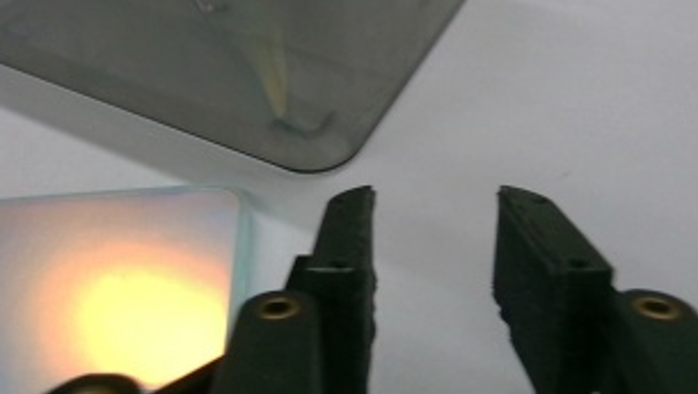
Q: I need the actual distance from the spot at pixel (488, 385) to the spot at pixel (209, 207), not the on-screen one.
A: 11.3 cm
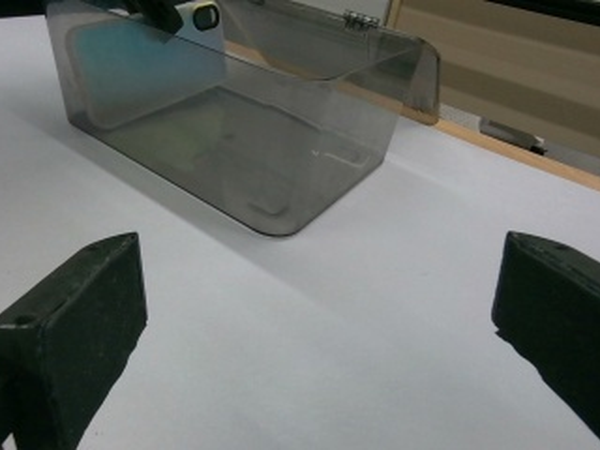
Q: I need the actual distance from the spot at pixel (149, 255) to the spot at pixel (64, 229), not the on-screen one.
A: 5.3 cm
